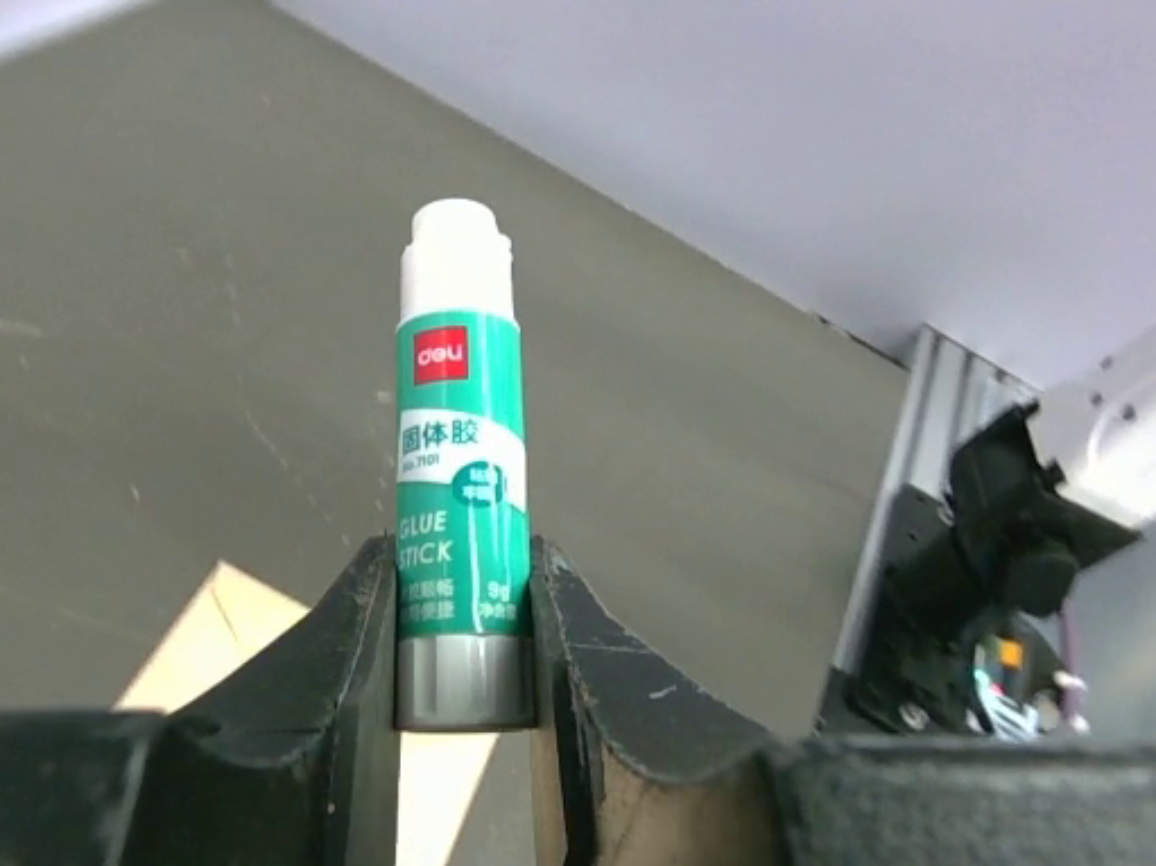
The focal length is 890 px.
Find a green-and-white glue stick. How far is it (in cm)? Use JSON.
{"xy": [458, 401], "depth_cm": 13.3}
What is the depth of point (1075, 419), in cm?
43.4
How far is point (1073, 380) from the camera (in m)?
0.45
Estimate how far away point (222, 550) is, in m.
0.45
